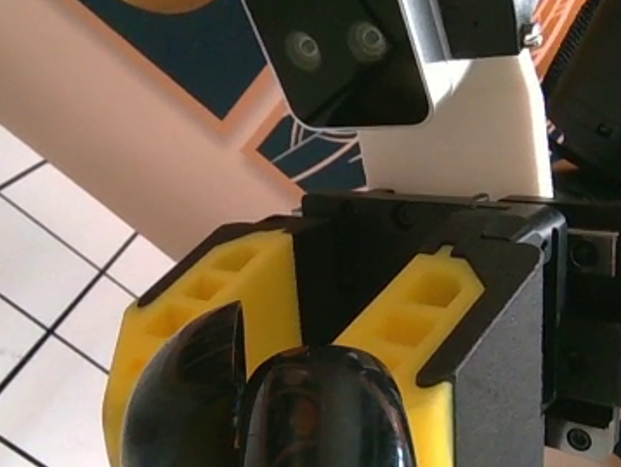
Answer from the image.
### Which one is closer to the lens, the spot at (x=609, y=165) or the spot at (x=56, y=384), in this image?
The spot at (x=609, y=165) is nearer.

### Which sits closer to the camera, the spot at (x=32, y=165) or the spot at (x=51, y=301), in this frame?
The spot at (x=51, y=301) is closest.

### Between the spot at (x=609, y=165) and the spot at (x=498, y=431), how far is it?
Roughly 0.115 metres in a straight line.

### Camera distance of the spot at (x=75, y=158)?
It's 0.675 metres away.

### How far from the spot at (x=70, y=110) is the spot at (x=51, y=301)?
It's about 0.261 metres.

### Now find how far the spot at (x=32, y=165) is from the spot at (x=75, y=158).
The distance is about 0.086 metres.

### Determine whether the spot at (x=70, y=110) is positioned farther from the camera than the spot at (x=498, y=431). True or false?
True

